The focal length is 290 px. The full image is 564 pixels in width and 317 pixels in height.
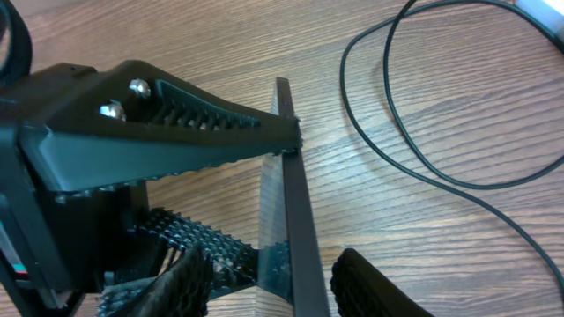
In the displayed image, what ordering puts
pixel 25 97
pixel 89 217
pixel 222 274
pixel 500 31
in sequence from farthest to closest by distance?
pixel 500 31 > pixel 222 274 > pixel 89 217 > pixel 25 97

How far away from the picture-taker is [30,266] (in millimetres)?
98

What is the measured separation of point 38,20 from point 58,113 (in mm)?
497

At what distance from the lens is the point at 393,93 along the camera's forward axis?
1.018 feet

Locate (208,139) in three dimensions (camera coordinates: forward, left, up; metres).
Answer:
(0.092, 0.023, 0.006)

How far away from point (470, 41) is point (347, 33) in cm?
13.1

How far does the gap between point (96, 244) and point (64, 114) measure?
0.226ft

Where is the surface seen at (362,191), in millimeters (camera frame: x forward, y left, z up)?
(299, -87, -36)

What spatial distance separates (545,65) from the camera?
0.288m

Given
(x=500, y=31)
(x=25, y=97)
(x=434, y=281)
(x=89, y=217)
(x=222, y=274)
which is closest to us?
(x=25, y=97)

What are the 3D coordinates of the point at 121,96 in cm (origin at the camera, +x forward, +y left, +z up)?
(9.6, 5.3, 2.1)

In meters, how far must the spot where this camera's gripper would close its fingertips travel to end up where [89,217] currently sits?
0.079

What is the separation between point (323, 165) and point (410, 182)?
90 mm

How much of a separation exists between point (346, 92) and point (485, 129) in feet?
0.474

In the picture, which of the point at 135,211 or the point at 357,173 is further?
the point at 357,173

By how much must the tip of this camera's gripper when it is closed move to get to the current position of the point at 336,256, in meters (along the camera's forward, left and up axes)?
(0.197, -0.058, -0.067)

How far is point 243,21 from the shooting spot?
0.360 meters

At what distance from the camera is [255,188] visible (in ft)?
1.046

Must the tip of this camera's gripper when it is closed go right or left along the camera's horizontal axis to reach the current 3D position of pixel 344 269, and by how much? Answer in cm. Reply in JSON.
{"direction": "right", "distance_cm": 2.1}

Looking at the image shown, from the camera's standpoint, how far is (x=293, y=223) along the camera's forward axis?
76mm

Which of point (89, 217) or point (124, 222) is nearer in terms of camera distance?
point (89, 217)

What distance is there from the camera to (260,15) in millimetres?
357

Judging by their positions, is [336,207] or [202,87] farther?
[202,87]

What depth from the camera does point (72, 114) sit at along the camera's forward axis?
7.8cm

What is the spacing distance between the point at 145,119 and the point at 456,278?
303mm

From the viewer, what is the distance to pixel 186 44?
369 millimetres

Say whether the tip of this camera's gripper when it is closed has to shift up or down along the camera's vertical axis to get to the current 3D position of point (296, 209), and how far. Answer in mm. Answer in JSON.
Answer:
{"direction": "up", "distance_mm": 20}
